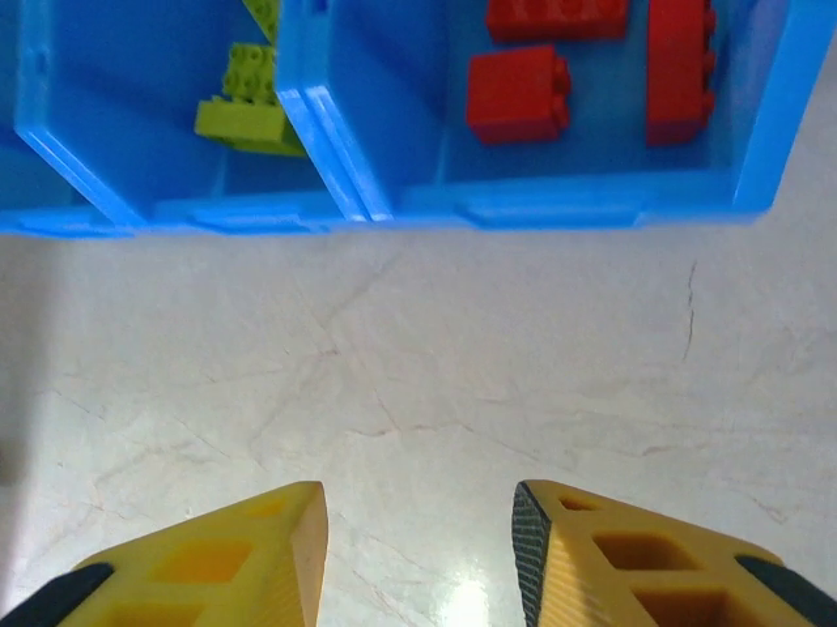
What is the fingertip distance to the glossy red lego located at column 513, row 20? (Unit: cm) Reply in plain English.
=> Approximately 23.4 cm.
